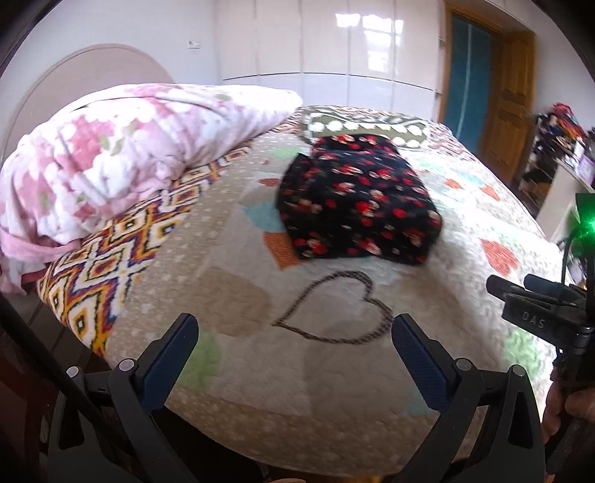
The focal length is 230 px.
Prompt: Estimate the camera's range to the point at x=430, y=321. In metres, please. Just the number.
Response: 0.227

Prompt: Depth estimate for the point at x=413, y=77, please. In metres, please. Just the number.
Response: 1.500

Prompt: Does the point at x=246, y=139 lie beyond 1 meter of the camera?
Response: no

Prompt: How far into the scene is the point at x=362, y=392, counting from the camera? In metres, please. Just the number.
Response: 0.179

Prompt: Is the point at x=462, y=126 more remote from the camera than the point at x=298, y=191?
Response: yes

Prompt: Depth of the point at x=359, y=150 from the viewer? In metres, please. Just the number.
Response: 0.416

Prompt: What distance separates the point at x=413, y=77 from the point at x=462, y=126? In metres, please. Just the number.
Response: 1.502

